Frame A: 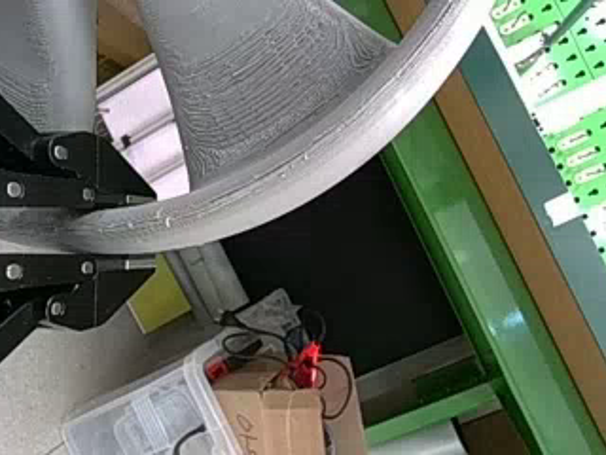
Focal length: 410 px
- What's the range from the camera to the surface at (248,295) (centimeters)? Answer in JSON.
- {"result_cm": 132.2}
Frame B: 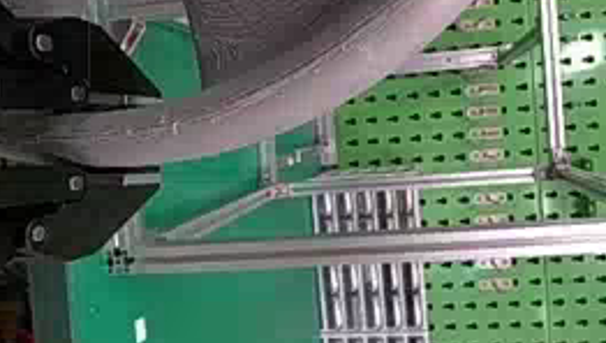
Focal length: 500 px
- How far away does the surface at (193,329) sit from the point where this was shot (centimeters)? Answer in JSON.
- {"result_cm": 52.9}
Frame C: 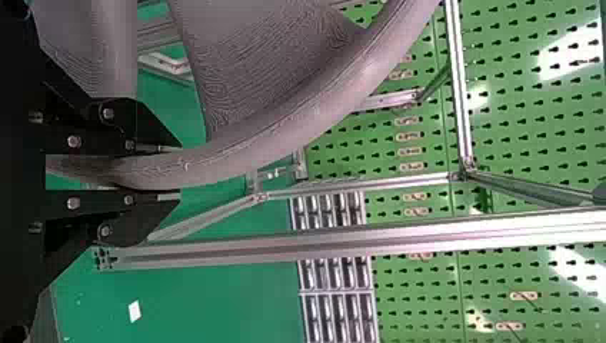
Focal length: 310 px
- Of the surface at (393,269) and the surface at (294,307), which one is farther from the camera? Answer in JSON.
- {"result": "surface at (393,269)"}
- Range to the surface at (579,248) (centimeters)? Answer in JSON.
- {"result_cm": 92.1}
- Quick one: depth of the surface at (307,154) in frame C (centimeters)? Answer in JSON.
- {"result_cm": 107.0}
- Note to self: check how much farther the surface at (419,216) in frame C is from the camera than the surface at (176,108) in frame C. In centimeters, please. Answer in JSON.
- {"result_cm": 58.4}
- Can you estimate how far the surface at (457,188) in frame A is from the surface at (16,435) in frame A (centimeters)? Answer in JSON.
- {"result_cm": 86.8}
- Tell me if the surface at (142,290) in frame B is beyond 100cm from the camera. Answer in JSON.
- {"result": false}
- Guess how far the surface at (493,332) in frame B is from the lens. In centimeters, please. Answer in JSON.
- {"result_cm": 114.8}
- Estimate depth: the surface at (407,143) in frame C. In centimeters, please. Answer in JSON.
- {"result_cm": 99.9}
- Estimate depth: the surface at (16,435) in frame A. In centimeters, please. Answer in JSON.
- {"result_cm": 75.5}
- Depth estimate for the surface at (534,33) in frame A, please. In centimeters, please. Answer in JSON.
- {"result_cm": 107.0}
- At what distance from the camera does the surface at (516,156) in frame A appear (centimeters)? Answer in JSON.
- {"result_cm": 29.7}
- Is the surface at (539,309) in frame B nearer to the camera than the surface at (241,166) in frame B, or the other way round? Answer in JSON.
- {"result": "surface at (241,166) in frame B"}
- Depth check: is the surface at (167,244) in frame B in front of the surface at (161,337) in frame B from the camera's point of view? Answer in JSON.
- {"result": true}
